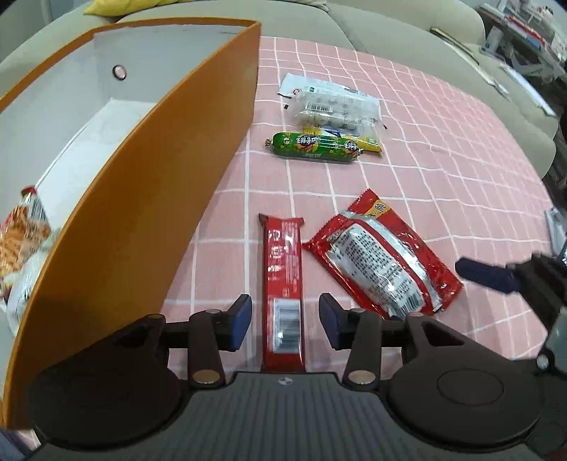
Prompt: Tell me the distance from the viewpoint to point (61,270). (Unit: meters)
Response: Approximately 0.06 m.

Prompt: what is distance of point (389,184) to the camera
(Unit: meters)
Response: Close to 0.25 m.

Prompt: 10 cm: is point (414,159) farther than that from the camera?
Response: yep

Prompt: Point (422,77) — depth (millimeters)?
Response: About 419 mm from the camera.

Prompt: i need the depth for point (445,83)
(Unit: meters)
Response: Somewhere near 0.44 m.

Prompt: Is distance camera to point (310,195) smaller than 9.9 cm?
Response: nope

